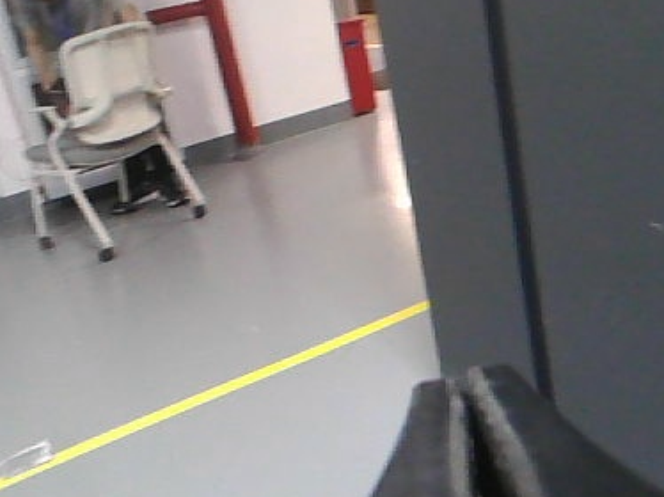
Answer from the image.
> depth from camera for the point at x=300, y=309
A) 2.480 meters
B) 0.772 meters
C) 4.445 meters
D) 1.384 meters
A
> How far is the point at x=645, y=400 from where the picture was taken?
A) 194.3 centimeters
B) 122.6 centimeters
B
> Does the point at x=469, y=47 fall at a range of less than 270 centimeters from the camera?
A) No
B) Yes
B
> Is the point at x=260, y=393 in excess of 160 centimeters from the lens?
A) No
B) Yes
B
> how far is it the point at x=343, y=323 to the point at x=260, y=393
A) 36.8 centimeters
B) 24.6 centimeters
A
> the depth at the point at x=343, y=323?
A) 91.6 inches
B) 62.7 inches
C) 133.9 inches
A
